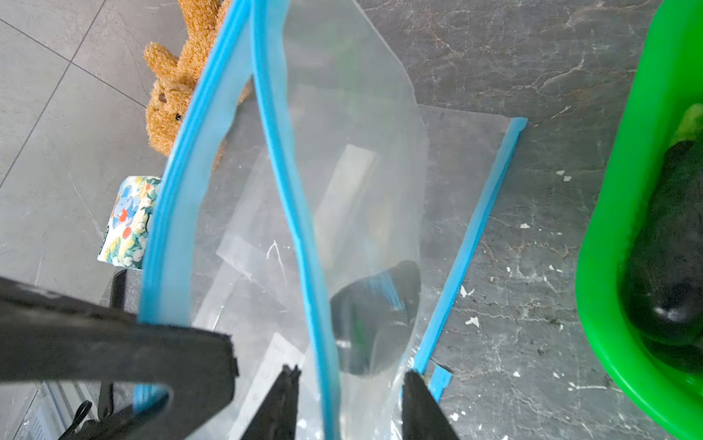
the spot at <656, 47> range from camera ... 7 inches
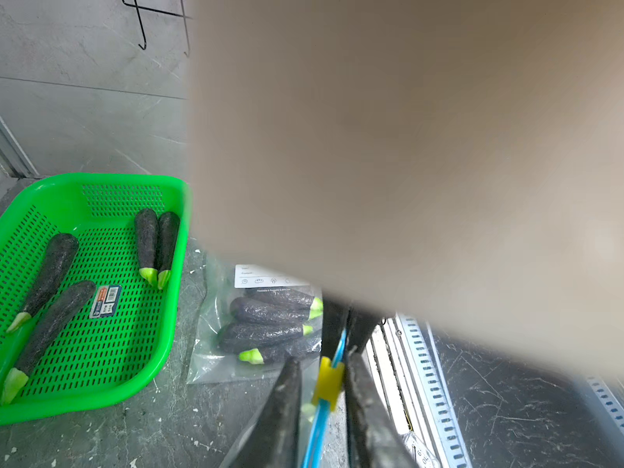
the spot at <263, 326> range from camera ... 18 inches
